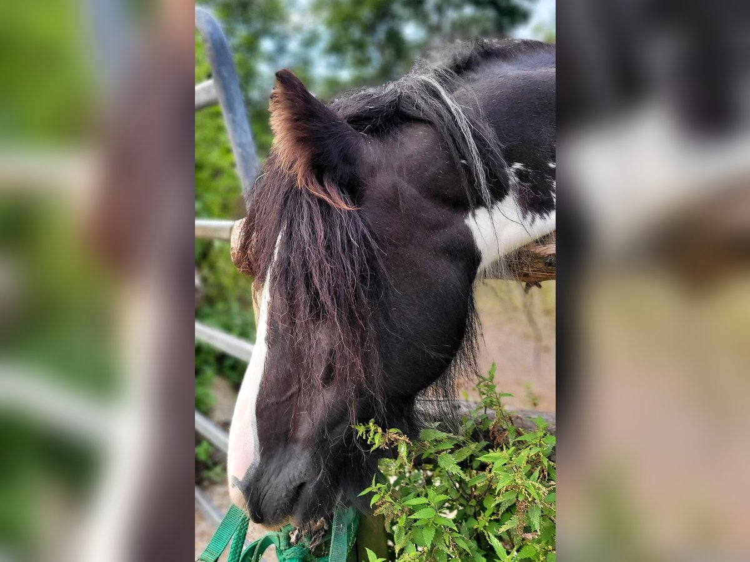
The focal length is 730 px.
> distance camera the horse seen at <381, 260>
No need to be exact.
About 1003mm.
